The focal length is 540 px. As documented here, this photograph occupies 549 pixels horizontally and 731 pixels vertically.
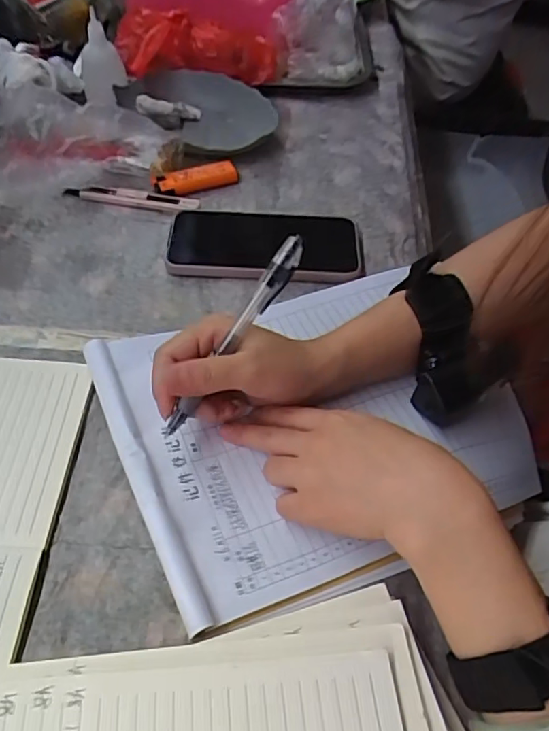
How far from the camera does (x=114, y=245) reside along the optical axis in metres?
0.48

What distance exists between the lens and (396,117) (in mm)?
635

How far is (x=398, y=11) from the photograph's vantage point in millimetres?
1117

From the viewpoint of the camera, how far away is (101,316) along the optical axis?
0.42 m

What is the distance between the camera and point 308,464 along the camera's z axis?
0.957 feet

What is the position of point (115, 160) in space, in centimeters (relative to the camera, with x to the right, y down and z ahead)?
(-14.7, -18.6, 51.0)

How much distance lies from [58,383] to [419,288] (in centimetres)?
25.4

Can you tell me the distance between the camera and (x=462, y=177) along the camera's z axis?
1.12 meters

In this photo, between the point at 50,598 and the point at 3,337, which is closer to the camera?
the point at 50,598

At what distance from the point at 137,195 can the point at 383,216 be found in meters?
0.23

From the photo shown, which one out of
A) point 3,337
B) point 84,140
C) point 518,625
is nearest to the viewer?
point 518,625

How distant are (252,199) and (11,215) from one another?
21.9cm

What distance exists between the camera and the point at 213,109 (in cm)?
61.0

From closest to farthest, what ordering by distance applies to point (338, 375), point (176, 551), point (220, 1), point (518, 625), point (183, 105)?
point (518, 625) → point (176, 551) → point (338, 375) → point (183, 105) → point (220, 1)

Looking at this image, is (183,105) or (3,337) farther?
(183,105)

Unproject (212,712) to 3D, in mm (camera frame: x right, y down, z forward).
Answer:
(-27, 153, 224)

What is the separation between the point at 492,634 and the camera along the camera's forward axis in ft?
0.73

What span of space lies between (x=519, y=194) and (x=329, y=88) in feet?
2.17

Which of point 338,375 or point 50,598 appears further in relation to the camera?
point 338,375

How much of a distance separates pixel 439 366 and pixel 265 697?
0.746ft

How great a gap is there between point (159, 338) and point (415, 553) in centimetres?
24.2

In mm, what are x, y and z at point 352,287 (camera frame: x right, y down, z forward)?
(63, -61, 448)

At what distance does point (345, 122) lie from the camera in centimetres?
61.2
